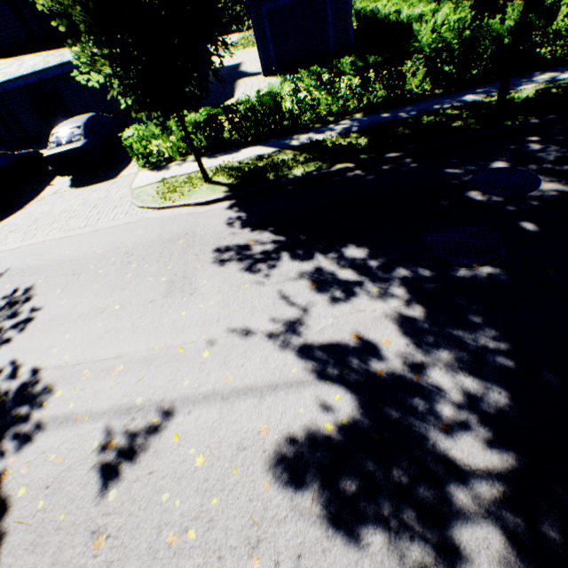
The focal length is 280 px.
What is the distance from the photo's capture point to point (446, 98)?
8703mm

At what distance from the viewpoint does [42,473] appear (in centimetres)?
360

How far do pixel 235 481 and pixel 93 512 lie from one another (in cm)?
167

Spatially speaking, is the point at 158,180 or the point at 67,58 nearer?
the point at 158,180

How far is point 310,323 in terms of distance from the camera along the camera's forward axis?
4262 mm

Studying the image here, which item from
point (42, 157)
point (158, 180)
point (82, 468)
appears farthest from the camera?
point (42, 157)

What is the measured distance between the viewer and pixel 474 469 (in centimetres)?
271

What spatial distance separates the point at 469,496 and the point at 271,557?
1.90 metres

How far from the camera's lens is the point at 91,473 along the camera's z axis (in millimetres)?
3473

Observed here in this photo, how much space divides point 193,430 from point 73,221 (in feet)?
26.9

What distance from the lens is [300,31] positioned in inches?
608

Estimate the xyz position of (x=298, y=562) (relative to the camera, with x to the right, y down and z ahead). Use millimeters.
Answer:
(131, 2487, 2539)

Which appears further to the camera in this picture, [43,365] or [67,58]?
[67,58]

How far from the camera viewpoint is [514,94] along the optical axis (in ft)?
25.4

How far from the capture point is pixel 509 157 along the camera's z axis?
610 cm

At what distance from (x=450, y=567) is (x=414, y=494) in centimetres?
50

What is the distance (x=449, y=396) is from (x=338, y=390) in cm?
123

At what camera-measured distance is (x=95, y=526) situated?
308cm

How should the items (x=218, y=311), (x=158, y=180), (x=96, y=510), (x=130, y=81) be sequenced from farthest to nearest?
(x=158, y=180) > (x=130, y=81) > (x=218, y=311) > (x=96, y=510)

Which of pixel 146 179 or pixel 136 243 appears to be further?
pixel 146 179

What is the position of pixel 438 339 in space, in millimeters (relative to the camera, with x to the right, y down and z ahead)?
(1999, 716, 3666)

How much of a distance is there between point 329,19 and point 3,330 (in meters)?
19.5

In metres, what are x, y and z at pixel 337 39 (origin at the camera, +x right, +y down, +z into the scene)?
(2.98, -13.55, 15.74)
